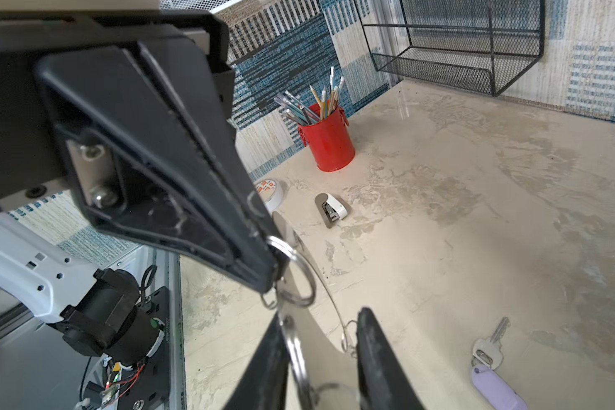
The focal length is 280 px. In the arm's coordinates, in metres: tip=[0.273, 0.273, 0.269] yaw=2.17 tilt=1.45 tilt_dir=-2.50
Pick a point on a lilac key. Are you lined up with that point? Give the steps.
Lilac key: pixel (495, 384)
Going straight down, the gripper lands at: (326, 324)
Gap right in the picture: about 0.073 m
Gap up in the picture: about 0.060 m (measured in the arm's xy plane; from this camera angle, the point appears below the landing spot)
Picture right, in the arm's axes = (cos(yaw), sin(yaw)) = (cos(2.17), sin(2.17)) = (-0.564, 0.826)
Picture up, in the arm's axes = (-sin(yaw), cos(yaw)) = (-0.826, -0.564)
Move = gap right * picture right + gap up * picture up = 0.073 * (-0.564, 0.826) + 0.060 * (-0.826, -0.564) = (-0.091, 0.026) m
Goal = tip + move = (0.273, 0.273) + (-0.091, 0.026) = (0.182, 0.299) m
Length of the move = sqrt((-0.091)^2 + 0.026^2) = 0.095 m
Lined up (within 0.02 m)? 0.095 >= 0.02, so no
